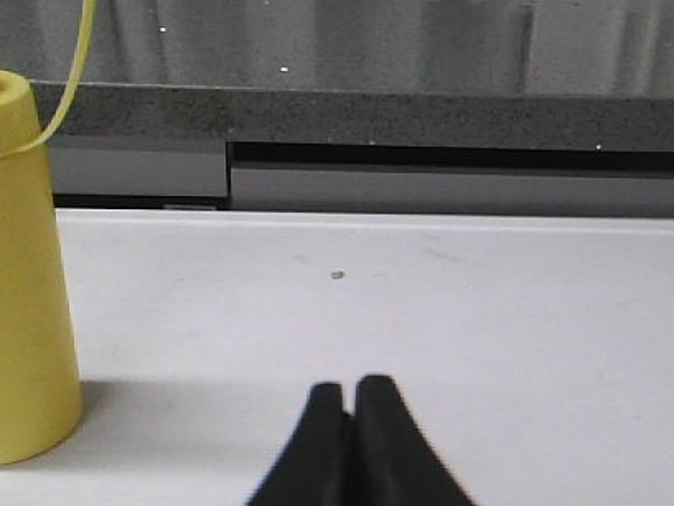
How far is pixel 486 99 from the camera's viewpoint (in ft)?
1.806

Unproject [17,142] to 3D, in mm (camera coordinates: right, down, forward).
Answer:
(-122, -42, 311)

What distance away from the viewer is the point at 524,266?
20.98 inches

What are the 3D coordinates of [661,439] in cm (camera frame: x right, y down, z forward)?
(15.3, 8.8, 38.7)

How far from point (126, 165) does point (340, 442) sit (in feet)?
1.741

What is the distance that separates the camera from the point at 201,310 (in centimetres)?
48.2

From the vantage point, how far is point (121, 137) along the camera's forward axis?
0.575 m

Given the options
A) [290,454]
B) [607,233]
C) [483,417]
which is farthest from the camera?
[607,233]

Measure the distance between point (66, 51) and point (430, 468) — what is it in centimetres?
61.0

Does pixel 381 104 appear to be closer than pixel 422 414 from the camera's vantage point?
No

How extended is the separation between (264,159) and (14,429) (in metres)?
0.293

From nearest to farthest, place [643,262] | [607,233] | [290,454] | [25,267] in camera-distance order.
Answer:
[290,454] < [25,267] < [643,262] < [607,233]

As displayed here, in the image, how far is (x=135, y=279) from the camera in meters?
0.514

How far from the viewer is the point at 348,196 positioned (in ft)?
1.982

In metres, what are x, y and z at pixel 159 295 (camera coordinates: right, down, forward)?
(-0.108, 0.026, 0.496)

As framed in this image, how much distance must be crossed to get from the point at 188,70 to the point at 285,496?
543mm

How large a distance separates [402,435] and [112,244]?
484mm

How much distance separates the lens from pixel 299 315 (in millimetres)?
479

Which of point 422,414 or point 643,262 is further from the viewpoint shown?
point 643,262

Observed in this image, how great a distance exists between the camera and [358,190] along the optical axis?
1.974ft

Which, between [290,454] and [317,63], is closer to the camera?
[290,454]

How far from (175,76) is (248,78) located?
0.170 feet

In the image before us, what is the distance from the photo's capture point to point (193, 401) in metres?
0.408
